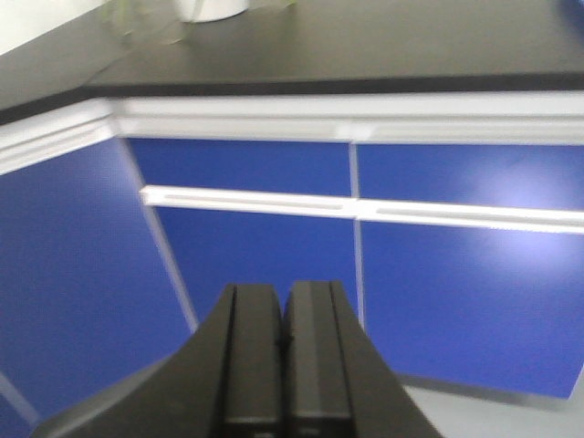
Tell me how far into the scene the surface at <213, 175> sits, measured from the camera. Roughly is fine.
Estimated at 75 cm.

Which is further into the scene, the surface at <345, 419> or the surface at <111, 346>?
The surface at <111, 346> is further.

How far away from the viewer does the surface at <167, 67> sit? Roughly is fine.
Estimated at 68 cm.

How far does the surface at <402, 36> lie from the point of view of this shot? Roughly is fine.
66 cm from the camera.

